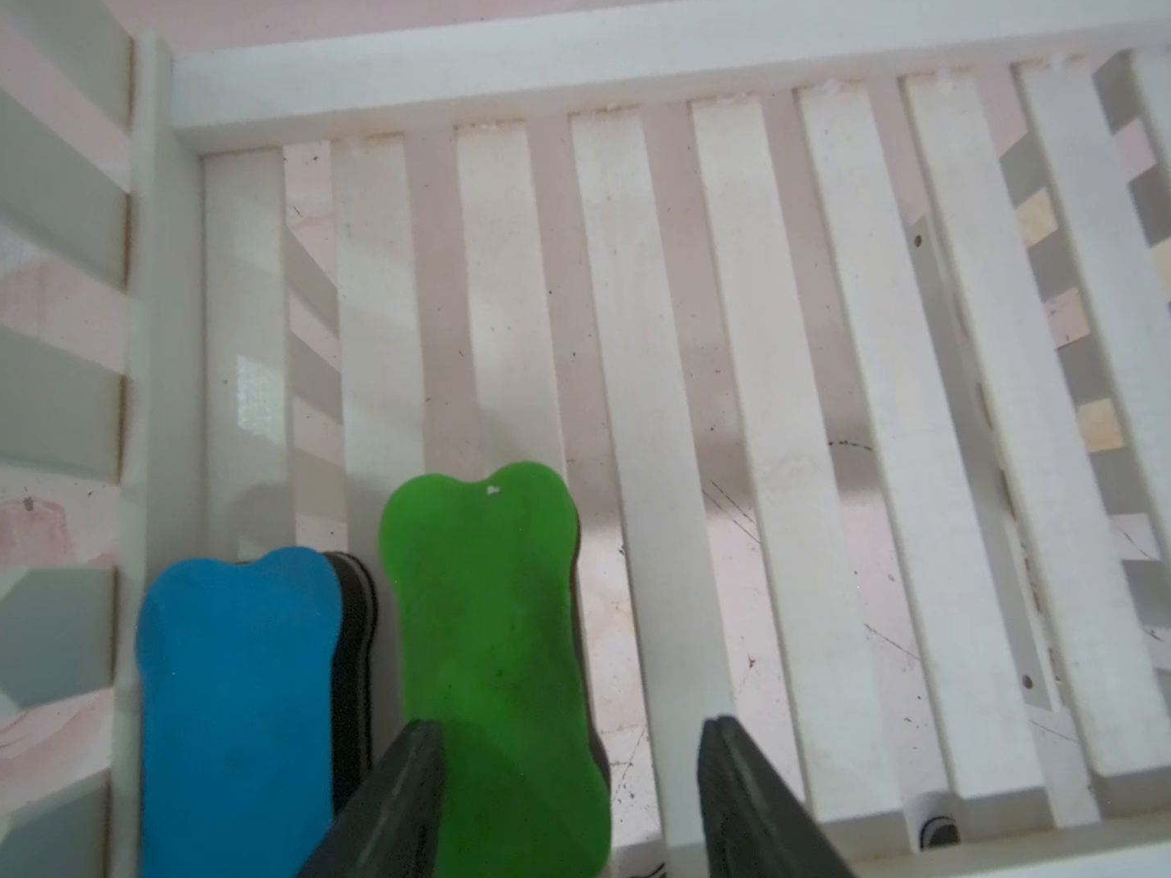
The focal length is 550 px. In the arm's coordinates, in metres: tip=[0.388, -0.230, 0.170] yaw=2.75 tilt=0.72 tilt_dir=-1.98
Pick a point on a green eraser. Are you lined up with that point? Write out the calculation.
Green eraser: pixel (494, 641)
Going straight down, the gripper lands at: (573, 749)
Gap right in the picture ≈ -0.014 m
Gap up in the picture ≈ 0.017 m
Picture right, in the arm's axes = (cos(yaw), sin(yaw)) = (cos(2.75), sin(2.75)) = (-0.924, 0.382)
Picture up, in the arm's axes = (-sin(yaw), cos(yaw)) = (-0.382, -0.924)
Move = gap right * picture right + gap up * picture up = -0.014 * (-0.924, 0.382) + 0.017 * (-0.382, -0.924) = (0.006, -0.021) m
Goal = tip + move = (0.388, -0.230) + (0.006, -0.021) = (0.394, -0.251) m
Distance to move = sqrt(0.006^2 + (-0.021)^2) = 0.022 m
Lined up (within 0.02 m)? 0.022 >= 0.02, so no
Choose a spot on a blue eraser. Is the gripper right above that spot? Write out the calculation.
Blue eraser: pixel (232, 727)
Going straight down, the gripper lands at: (573, 749)
Gap right in the picture ≈ -0.061 m
Gap up in the picture ≈ 0.003 m
Picture right, in the arm's axes = (cos(yaw), sin(yaw)) = (cos(2.75), sin(2.75)) = (-0.924, 0.382)
Picture up, in the arm's axes = (-sin(yaw), cos(yaw)) = (-0.382, -0.924)
Move = gap right * picture right + gap up * picture up = -0.061 * (-0.924, 0.382) + 0.003 * (-0.382, -0.924) = (0.055, -0.026) m
Goal = tip + move = (0.388, -0.230) + (0.055, -0.026) = (0.443, -0.256) m
Distance to move = sqrt(0.055^2 + (-0.026)^2) = 0.061 m
Lined up (within 0.02 m)? 0.061 >= 0.02, so no
